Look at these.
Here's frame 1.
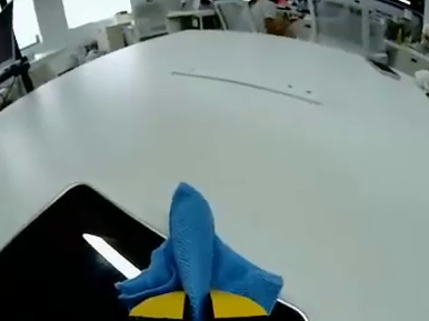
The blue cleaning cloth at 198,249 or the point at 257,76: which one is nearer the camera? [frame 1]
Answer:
the blue cleaning cloth at 198,249
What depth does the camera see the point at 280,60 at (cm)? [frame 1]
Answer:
52.1 centimeters
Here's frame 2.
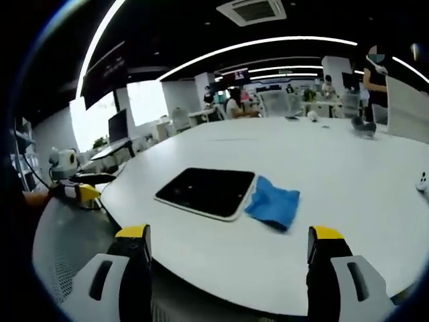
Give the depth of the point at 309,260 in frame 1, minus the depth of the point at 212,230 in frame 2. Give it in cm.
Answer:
-8.2 centimeters
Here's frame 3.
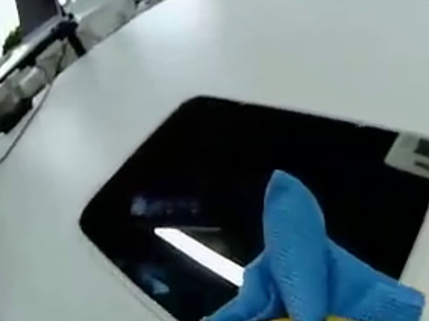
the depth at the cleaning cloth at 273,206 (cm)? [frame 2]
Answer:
22.0 centimeters
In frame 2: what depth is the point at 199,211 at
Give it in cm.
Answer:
26.1 centimeters
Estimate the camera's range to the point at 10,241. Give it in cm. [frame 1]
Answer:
14.0 centimeters
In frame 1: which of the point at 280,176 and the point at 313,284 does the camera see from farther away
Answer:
the point at 280,176
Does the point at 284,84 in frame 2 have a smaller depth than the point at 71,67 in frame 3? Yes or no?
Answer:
no
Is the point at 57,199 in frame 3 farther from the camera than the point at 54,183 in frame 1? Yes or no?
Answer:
yes
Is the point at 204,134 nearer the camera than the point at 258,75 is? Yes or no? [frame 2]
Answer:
yes
